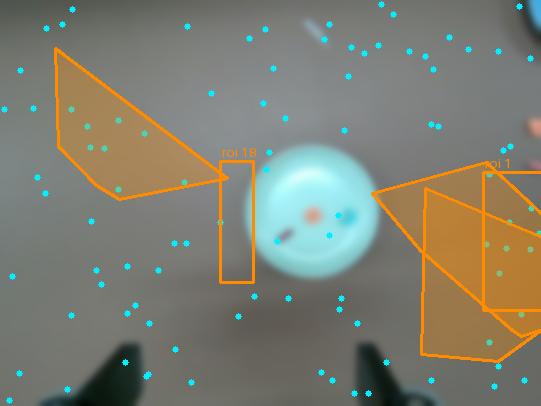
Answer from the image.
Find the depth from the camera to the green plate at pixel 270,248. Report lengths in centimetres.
approx. 55.7 cm
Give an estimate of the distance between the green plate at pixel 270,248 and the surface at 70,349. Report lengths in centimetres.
approx. 37.0 cm
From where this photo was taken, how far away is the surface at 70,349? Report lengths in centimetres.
approx. 58.7 cm
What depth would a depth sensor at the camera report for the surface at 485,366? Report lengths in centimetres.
approx. 57.4 cm
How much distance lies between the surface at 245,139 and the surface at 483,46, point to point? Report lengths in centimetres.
approx. 38.8 cm
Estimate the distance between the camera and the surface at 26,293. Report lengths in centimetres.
approx. 58.4 cm
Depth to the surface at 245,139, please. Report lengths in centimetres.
approx. 56.6 cm
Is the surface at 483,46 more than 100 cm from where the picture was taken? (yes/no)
no
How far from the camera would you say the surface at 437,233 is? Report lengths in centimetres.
approx. 56.8 cm
